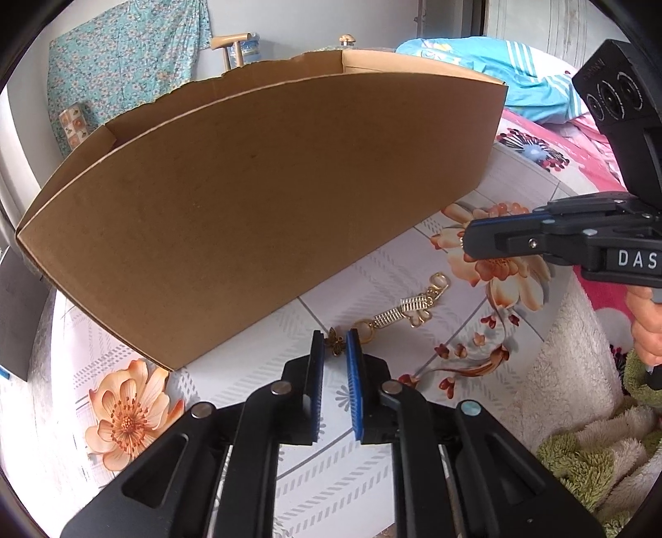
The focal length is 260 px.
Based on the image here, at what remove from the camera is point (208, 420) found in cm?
6.1

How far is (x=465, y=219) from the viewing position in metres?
0.174

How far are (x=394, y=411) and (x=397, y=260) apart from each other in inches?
3.93

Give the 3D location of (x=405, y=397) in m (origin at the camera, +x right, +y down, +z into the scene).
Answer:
(0.024, 0.037, 0.072)

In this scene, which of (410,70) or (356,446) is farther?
(410,70)

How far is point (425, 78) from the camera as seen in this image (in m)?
0.076

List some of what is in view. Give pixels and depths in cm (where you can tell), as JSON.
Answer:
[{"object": "tablecloth", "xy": [372, 265], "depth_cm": 15.1}, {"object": "gold chain charm", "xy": [408, 308]}, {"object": "open cardboard box", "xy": [265, 199], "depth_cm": 8.1}, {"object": "small bronze butterfly pendant", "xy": [336, 344], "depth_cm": 12.3}]

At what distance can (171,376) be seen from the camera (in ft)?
0.364

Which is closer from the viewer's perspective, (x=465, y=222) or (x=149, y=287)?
(x=149, y=287)

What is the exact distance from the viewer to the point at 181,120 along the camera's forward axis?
45mm

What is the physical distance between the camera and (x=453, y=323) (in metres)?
0.125

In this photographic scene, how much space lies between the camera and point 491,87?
104 millimetres

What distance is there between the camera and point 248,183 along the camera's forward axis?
0.072 metres

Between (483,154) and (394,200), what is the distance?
0.113 m

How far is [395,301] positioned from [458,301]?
38mm

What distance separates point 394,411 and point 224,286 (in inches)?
3.09

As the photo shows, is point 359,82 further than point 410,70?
No

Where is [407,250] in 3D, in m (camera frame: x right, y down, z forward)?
(0.049, -0.018, 0.157)
